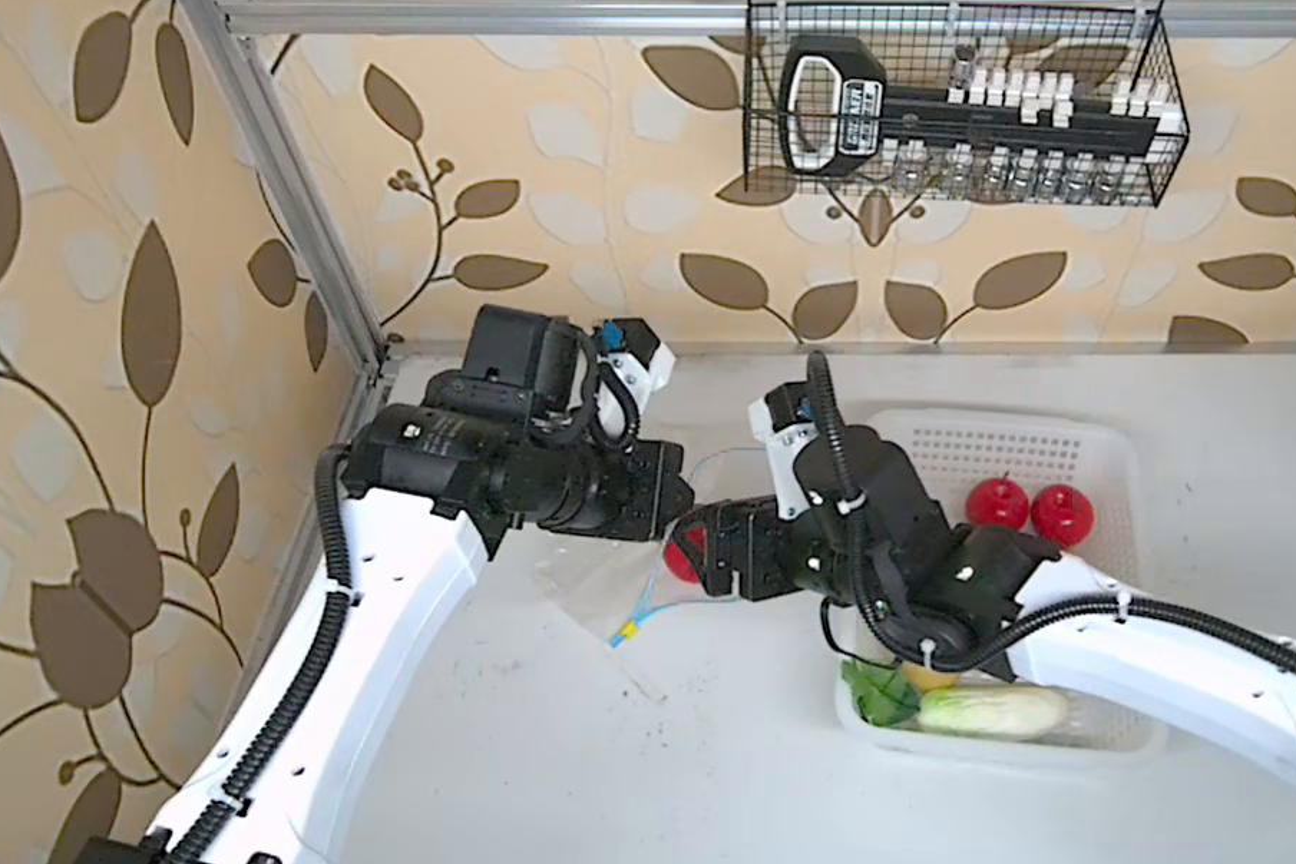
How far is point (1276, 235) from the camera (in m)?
1.135
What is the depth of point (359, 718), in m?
0.447
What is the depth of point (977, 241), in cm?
113.6
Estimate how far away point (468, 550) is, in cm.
51.6
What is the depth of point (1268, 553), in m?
1.046
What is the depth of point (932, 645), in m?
0.599
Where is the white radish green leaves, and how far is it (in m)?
(880, 698), 0.876 m
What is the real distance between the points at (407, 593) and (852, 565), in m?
0.259
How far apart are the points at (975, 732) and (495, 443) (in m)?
0.517
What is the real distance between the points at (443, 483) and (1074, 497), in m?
0.682
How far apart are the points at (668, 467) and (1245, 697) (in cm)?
35.8
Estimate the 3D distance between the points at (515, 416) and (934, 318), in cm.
74.1
